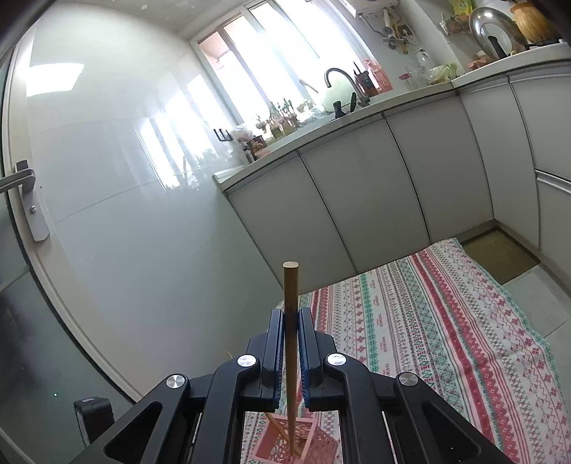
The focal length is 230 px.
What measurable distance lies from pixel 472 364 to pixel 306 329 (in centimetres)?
35.2

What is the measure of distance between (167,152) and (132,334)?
0.701m

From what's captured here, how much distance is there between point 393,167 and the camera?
900 millimetres

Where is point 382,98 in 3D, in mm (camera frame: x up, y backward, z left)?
(879, -1227, -610)

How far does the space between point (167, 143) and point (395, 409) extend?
3.455 ft

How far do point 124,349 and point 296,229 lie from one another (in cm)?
88.3

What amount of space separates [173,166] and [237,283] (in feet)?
1.814

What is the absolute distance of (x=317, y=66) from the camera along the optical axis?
1.375m

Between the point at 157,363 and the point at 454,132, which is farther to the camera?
the point at 454,132

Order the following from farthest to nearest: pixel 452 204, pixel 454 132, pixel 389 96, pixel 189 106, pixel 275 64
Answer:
pixel 275 64 → pixel 389 96 → pixel 189 106 → pixel 452 204 → pixel 454 132

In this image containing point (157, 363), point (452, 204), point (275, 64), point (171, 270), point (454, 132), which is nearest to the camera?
point (157, 363)

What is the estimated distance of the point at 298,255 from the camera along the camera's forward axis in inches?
45.42

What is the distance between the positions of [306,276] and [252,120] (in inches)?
46.30

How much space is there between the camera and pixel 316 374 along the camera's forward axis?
7.1 centimetres

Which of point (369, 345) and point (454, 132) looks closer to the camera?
point (369, 345)

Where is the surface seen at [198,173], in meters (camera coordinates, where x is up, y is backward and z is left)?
(0.268, -0.978, 0.390)

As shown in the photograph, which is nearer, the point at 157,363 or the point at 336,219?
the point at 157,363

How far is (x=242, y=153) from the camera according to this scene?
4.881 ft

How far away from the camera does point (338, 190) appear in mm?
993

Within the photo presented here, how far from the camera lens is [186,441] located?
1.77 inches

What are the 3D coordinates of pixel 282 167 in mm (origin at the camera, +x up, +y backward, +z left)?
(288, -1009, 14)

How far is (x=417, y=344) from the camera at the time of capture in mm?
347

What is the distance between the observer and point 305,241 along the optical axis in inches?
44.00
